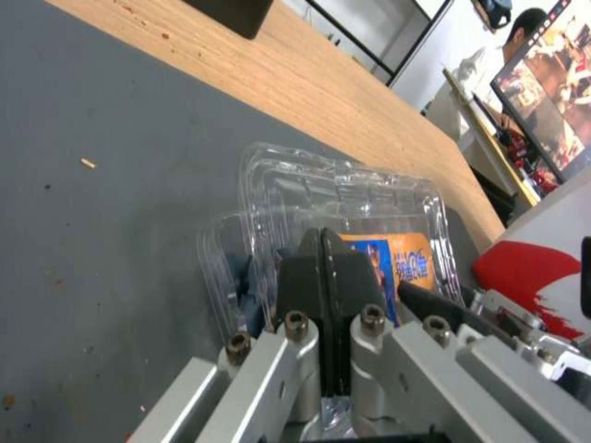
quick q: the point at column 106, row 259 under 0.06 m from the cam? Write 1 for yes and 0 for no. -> 0
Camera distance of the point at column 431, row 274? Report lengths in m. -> Depth: 0.252 m.
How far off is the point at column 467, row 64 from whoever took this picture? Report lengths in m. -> It's 2.025 m away.
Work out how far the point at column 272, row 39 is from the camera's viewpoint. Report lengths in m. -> Estimated at 0.380 m.
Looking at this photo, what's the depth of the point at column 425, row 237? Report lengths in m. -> It's about 0.262 m away.
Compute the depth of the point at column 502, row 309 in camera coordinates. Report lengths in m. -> 0.241 m or so.
